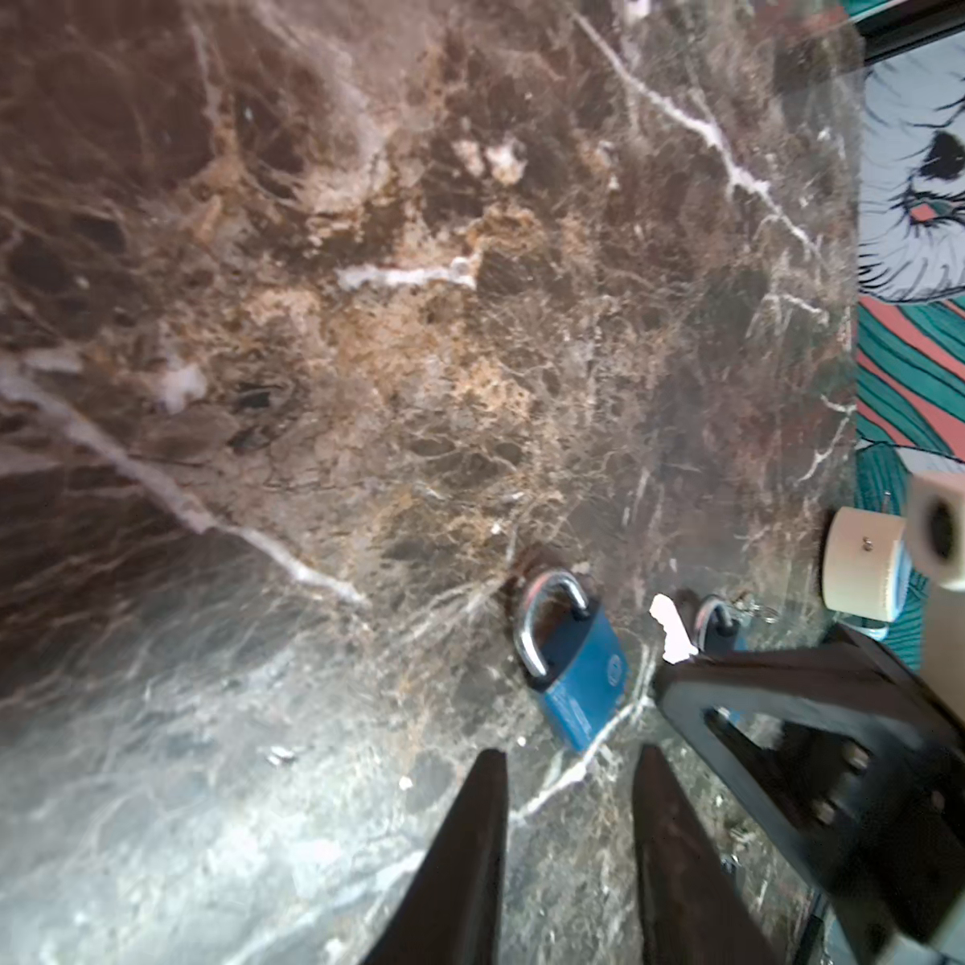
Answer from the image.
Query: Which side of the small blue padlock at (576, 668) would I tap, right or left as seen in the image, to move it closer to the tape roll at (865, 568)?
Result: left
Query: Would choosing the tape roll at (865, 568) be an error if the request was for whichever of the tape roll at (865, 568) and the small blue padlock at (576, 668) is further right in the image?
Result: no
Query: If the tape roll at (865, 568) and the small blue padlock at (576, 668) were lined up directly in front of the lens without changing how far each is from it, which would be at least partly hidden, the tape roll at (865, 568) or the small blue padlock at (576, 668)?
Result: the tape roll
